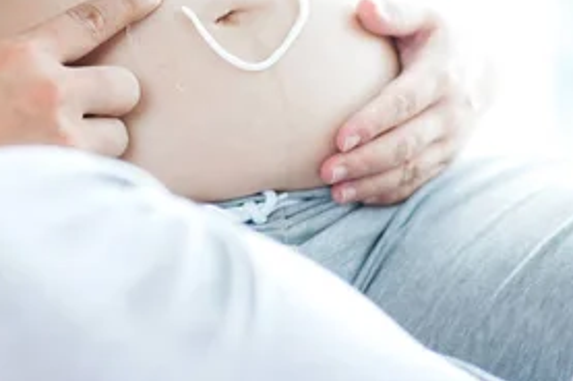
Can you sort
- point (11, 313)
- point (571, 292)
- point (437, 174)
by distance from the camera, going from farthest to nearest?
point (437, 174) → point (571, 292) → point (11, 313)

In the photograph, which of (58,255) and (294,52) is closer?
(58,255)

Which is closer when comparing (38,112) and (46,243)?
(46,243)

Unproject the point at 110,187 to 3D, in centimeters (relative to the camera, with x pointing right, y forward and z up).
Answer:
(-7, 51, 0)

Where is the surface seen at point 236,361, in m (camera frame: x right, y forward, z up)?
(-0.02, 0.47, -0.06)

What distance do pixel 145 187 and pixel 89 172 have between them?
36mm

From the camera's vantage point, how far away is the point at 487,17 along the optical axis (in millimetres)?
4154

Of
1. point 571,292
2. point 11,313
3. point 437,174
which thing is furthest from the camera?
point 437,174

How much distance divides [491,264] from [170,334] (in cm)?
39

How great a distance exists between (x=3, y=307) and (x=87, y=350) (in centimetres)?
3

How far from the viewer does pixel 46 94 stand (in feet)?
2.52

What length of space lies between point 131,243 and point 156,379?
57mm

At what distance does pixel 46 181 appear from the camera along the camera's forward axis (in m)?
0.48

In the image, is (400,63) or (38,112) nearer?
(38,112)

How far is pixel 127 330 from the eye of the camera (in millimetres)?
454

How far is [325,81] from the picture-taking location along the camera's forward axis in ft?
2.89

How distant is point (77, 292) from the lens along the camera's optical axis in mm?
451

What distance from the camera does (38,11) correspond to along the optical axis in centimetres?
85

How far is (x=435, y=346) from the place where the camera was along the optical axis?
2.66ft

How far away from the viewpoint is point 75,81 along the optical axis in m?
0.78

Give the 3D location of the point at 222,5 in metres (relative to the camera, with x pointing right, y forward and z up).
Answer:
(-0.04, 0.86, 0.13)

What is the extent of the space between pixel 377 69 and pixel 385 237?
12 cm

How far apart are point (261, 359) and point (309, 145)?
1.33 ft
